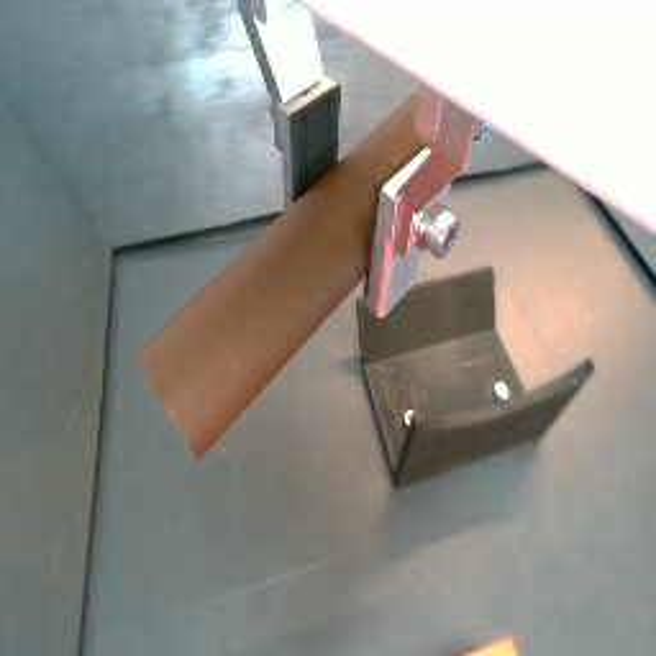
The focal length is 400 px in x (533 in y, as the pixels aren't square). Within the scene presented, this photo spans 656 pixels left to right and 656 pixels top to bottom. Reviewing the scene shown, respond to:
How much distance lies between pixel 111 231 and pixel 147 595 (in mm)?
249

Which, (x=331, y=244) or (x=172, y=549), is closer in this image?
(x=331, y=244)

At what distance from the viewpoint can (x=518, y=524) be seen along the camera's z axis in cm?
27.5

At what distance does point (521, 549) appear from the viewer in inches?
10.54

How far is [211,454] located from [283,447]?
0.174 feet

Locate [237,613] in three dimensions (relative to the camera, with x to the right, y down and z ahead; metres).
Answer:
(-0.052, 0.133, 0.249)

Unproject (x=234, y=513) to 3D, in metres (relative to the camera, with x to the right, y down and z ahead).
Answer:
(-0.059, 0.095, 0.277)

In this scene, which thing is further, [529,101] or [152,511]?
[152,511]

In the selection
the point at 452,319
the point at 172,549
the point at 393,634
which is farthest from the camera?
the point at 452,319

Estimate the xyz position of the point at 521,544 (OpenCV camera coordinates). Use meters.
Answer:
(0.136, 0.108, 0.269)

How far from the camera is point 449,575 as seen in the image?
10.24 inches

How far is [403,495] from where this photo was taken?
28.4 centimetres

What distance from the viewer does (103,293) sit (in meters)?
0.352

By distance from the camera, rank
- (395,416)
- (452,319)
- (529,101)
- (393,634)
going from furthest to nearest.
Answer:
(452,319), (395,416), (393,634), (529,101)

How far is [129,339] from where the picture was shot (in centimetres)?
34.3

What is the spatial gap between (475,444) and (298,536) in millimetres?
129

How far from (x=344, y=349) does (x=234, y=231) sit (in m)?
0.151

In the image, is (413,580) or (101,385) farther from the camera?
(101,385)

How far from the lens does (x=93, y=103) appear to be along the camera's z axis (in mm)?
365

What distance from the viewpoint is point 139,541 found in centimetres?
26.8

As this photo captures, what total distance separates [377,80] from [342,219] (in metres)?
0.317

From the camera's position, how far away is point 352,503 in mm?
281

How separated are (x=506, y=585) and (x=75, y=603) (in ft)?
0.885
